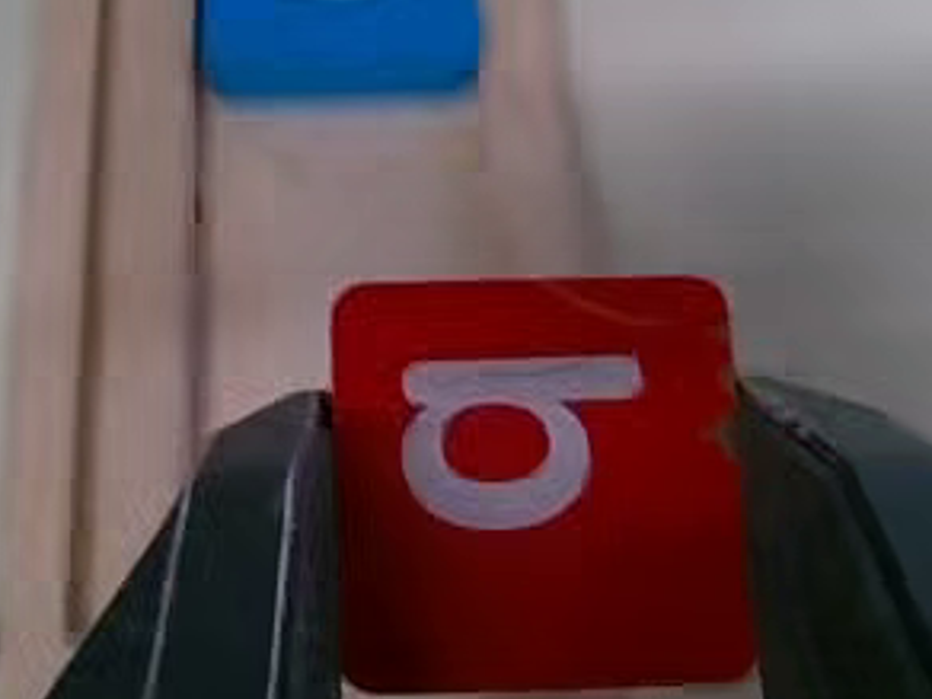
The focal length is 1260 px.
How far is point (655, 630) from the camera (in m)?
0.10
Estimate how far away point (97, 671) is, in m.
0.07
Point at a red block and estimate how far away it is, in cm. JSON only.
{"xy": [537, 470], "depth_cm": 9.8}
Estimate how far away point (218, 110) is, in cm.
14.5
